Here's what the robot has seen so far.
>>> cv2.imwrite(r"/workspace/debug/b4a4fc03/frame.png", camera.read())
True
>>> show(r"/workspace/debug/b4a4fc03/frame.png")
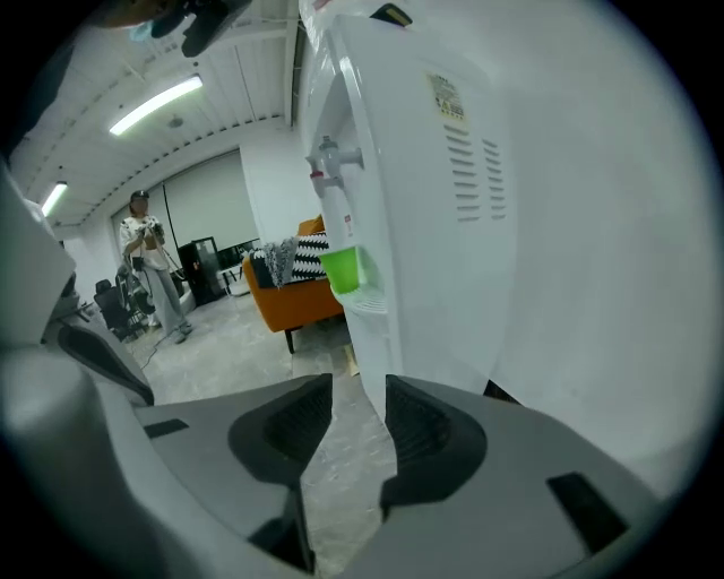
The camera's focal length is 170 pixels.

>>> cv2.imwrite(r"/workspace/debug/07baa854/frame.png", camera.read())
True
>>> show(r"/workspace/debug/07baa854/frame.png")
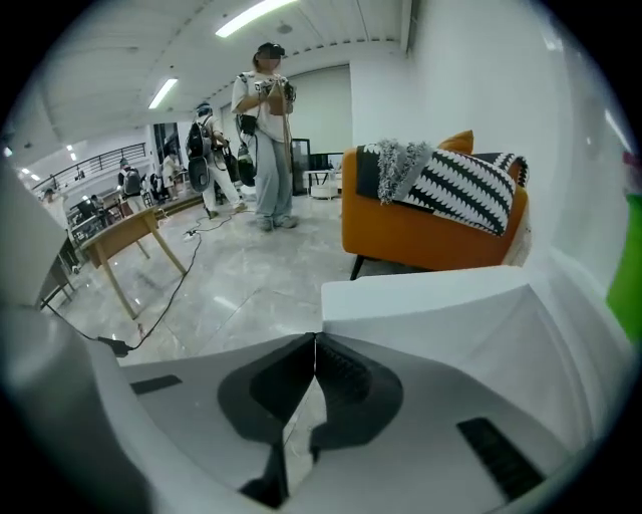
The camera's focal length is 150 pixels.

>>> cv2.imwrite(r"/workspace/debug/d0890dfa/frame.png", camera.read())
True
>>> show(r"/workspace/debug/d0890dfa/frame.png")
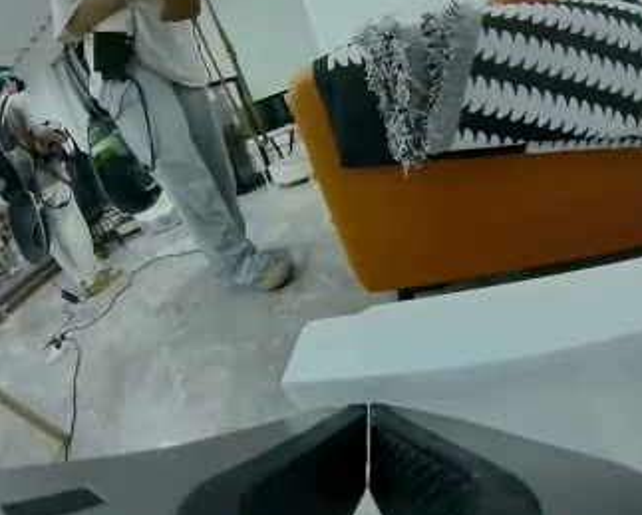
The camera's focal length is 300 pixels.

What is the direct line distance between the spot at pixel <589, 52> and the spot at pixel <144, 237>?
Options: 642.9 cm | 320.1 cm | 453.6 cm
320.1 cm
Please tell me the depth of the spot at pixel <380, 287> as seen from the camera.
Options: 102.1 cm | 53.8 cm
53.8 cm
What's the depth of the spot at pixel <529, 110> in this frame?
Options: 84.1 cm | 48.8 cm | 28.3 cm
28.3 cm
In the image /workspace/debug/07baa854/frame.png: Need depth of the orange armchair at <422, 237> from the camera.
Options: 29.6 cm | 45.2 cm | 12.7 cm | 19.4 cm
45.2 cm
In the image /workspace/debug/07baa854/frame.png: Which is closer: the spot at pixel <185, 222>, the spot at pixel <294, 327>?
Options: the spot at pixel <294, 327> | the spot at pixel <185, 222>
the spot at pixel <294, 327>
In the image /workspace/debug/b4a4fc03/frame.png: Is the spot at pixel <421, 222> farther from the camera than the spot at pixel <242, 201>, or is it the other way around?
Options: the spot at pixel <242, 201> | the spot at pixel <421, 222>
the spot at pixel <242, 201>
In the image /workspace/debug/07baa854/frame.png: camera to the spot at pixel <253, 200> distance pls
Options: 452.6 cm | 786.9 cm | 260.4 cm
260.4 cm
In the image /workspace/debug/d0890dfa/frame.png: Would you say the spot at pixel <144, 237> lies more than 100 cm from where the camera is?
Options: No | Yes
Yes
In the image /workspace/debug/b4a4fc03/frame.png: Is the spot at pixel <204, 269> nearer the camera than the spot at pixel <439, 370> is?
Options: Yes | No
No
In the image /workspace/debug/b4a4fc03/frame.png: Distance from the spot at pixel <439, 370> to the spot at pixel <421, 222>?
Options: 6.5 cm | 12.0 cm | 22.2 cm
22.2 cm
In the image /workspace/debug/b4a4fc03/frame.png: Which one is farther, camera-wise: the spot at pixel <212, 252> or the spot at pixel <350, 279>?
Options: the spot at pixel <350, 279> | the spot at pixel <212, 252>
the spot at pixel <212, 252>
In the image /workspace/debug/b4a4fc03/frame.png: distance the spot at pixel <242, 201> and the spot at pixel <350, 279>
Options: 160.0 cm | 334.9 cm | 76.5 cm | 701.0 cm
334.9 cm
